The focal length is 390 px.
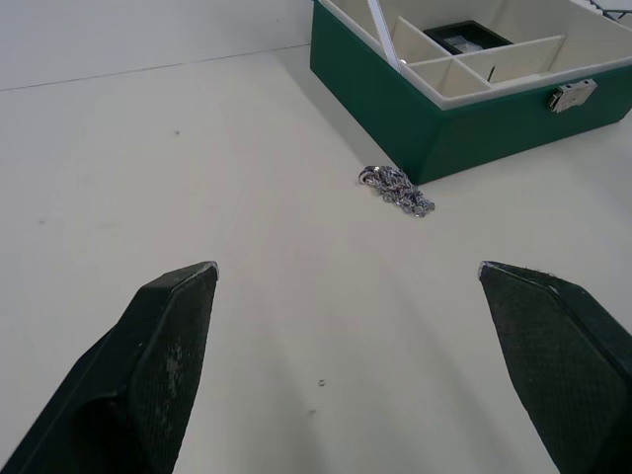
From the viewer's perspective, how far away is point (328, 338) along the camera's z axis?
0.619ft

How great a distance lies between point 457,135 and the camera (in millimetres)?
243

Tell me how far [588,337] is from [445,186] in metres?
0.212

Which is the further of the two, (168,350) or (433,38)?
(433,38)

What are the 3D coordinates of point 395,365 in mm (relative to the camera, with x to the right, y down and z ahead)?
(37, 61, 182)

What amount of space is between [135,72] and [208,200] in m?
0.170

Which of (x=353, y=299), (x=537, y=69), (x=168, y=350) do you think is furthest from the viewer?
(x=537, y=69)

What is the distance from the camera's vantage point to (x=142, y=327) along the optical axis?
6.4cm

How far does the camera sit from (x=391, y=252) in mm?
225

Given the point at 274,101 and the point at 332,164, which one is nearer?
the point at 332,164

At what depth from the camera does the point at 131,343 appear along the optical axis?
0.201 feet

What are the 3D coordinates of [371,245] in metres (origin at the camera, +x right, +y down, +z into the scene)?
(0.032, 0.006, 0.227)

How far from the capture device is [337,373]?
17.8 centimetres

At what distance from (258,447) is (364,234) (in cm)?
12.7

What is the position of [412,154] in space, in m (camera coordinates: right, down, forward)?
(0.062, -0.053, 0.254)

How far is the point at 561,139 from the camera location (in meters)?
0.311

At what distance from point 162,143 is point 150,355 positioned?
24.1 cm

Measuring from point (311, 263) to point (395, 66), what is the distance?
0.137 meters

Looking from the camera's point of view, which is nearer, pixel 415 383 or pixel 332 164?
pixel 415 383

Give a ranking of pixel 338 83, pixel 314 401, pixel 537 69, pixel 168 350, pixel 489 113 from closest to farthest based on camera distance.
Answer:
pixel 168 350 → pixel 314 401 → pixel 489 113 → pixel 338 83 → pixel 537 69

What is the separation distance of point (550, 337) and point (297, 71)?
0.320 meters

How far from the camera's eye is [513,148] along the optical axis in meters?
0.288

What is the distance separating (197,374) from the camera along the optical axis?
83mm
